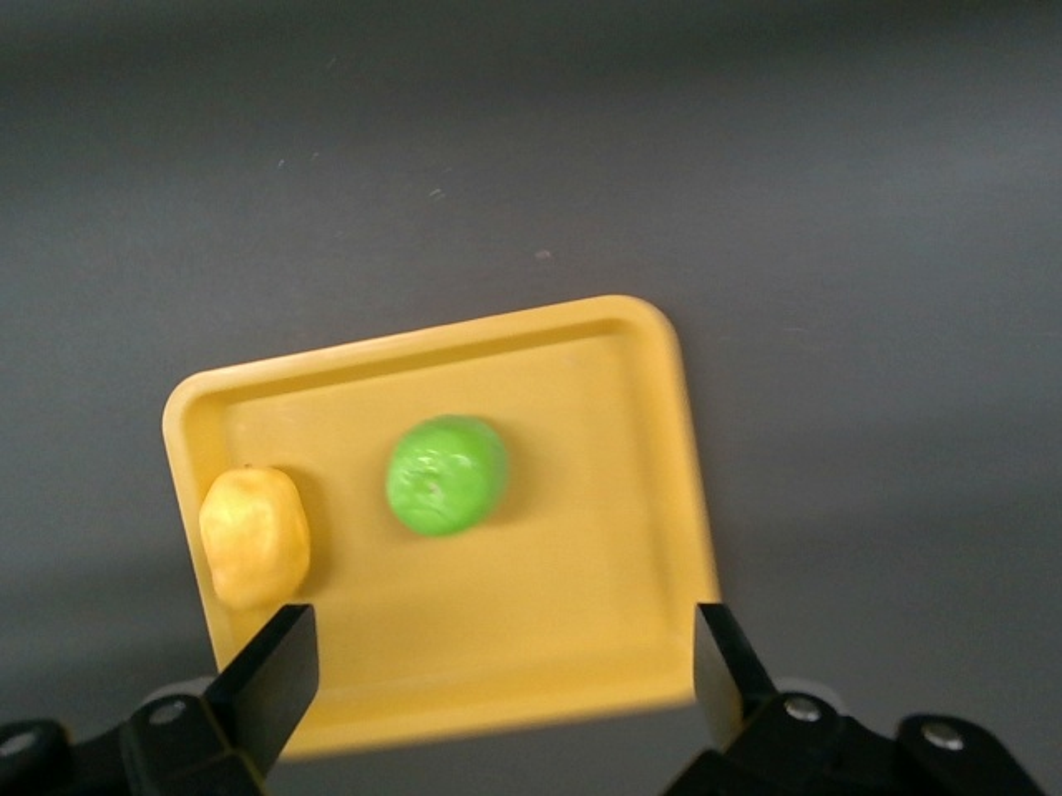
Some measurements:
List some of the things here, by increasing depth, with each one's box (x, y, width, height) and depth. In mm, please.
1. green lime: [387, 416, 121, 120]; 361 mm
2. yellow fruit: [199, 468, 111, 142]; 381 mm
3. yellow tray: [163, 297, 554, 458]; 441 mm

